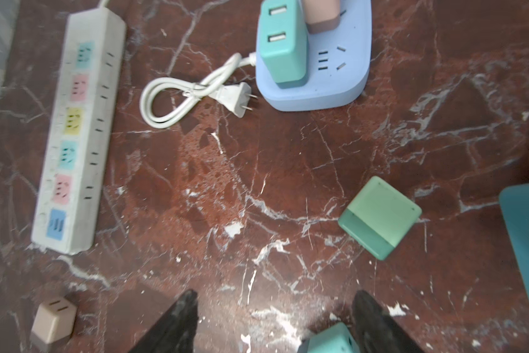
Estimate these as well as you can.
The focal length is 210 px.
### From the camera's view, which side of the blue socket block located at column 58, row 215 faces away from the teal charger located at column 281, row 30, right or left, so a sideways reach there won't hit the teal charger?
left

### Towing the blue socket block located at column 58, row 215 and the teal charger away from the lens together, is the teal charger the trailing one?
yes

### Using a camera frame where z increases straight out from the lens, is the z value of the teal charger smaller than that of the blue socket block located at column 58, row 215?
yes

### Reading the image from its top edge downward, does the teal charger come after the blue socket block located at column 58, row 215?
no

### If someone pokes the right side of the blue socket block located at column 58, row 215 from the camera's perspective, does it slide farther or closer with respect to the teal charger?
farther

